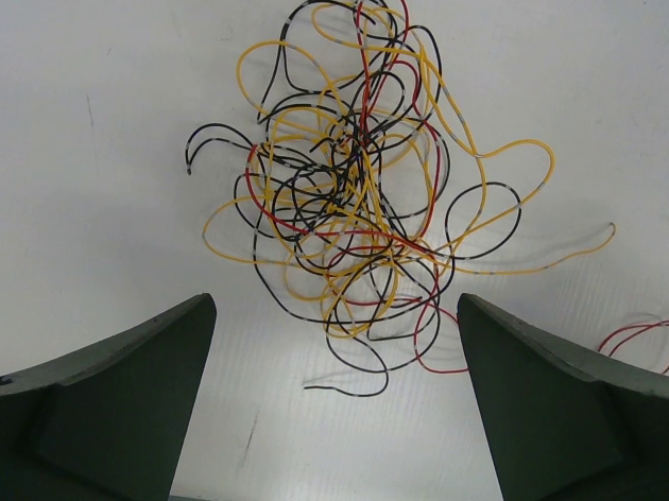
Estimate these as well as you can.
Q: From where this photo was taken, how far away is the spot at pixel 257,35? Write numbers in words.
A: Twenty-four centimetres
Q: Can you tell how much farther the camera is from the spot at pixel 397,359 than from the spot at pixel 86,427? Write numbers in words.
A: Twenty centimetres
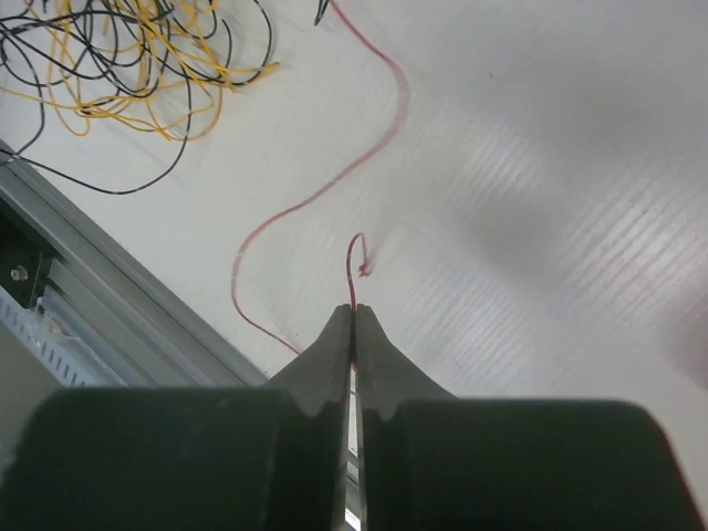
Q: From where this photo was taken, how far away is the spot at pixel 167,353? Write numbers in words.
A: Thirty-three centimetres
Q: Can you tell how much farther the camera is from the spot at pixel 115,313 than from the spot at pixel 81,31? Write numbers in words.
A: Five centimetres
